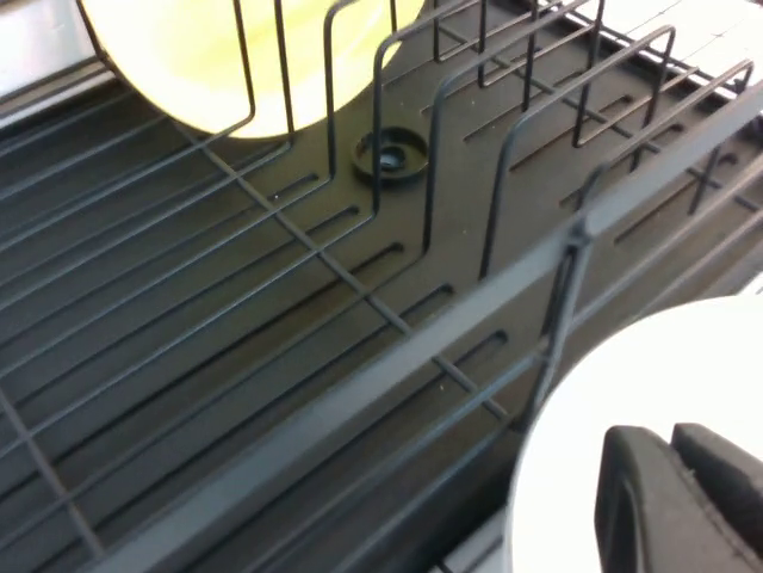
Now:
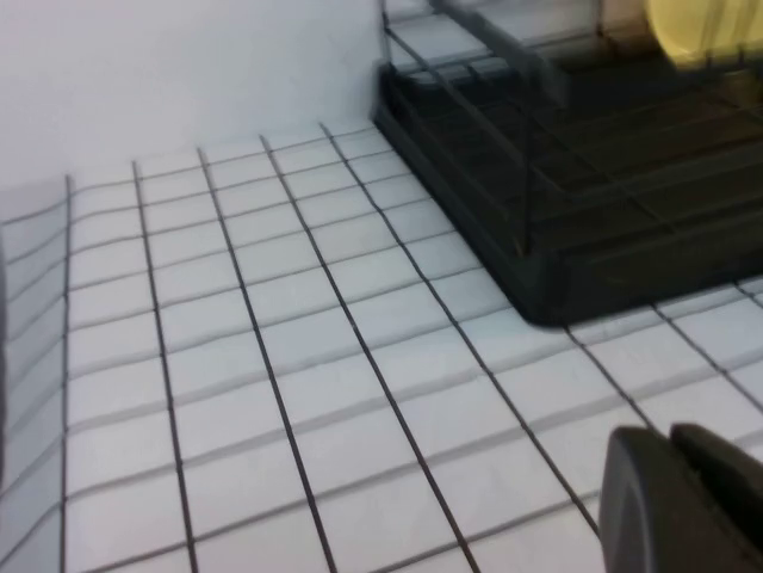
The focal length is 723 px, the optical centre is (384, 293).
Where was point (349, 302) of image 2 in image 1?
out of view
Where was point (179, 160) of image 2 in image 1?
out of view
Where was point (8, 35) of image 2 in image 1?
out of view
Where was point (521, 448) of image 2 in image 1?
out of view
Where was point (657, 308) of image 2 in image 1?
out of view
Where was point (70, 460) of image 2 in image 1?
out of view
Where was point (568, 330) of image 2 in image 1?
out of view
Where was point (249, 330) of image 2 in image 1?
out of view
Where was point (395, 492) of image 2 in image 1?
out of view
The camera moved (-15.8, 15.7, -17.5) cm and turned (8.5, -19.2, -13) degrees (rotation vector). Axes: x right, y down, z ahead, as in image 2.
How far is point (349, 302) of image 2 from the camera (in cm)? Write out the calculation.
Same point in image 1: out of view, so can't triangulate
Estimated depth ≈ 42.4 cm
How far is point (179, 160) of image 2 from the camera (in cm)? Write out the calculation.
Same point in image 1: out of view, so can't triangulate
Estimated depth ≈ 58.0 cm
